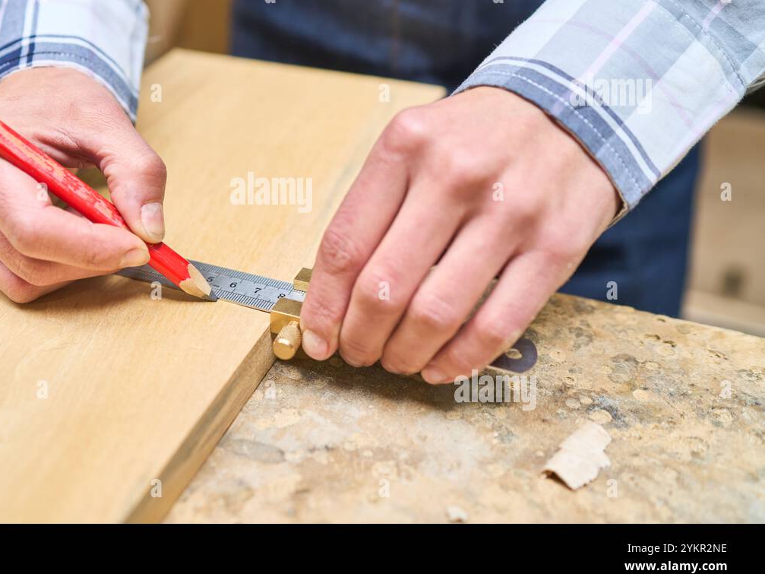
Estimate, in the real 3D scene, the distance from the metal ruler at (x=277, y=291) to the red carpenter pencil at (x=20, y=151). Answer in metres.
0.115
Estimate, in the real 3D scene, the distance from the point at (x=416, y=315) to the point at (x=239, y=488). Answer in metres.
0.087
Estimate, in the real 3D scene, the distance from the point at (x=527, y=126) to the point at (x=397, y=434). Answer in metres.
0.121
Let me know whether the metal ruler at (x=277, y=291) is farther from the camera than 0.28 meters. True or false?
True
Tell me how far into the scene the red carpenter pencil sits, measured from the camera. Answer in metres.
0.429
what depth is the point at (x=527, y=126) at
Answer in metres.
0.396
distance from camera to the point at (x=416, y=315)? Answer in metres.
0.394
